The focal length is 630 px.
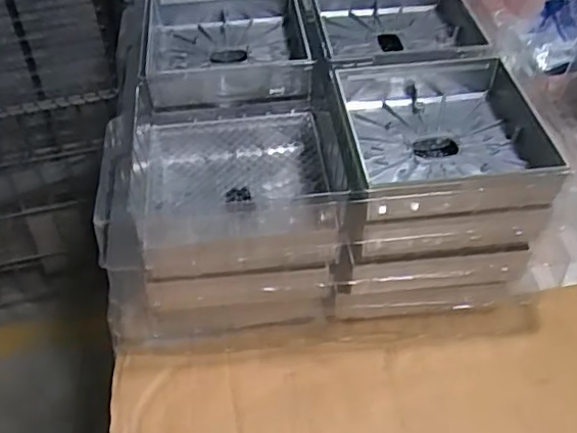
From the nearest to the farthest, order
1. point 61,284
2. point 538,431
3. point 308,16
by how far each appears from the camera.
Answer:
point 538,431 < point 308,16 < point 61,284

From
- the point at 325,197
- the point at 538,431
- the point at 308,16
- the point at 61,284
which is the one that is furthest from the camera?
the point at 61,284

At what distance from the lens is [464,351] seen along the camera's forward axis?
488mm

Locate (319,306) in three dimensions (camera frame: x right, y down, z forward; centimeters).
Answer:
(2.3, 6.8, 47.2)

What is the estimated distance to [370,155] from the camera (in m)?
0.473

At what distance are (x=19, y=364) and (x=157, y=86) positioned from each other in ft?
3.140

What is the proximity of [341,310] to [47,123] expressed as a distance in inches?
38.20

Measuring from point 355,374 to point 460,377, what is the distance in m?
0.077

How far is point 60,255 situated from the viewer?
4.076 feet

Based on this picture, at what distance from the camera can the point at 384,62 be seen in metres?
0.521

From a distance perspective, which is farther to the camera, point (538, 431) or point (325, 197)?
point (538, 431)

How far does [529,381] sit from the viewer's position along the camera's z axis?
472 millimetres

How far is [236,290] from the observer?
1.505ft

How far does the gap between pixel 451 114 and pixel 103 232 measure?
0.961ft

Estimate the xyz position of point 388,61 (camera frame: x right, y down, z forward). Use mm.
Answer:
(82, -128, 519)

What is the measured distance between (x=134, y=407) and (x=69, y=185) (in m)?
0.840

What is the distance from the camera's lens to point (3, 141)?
127.5 cm

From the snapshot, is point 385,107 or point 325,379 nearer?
point 325,379

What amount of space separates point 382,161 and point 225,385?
20.4 centimetres

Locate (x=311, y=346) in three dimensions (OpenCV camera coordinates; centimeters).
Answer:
(1.8, 10.1, 49.0)

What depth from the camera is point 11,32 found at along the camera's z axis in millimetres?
1154

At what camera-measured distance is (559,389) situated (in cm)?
47.1

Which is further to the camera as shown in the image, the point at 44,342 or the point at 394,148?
the point at 44,342
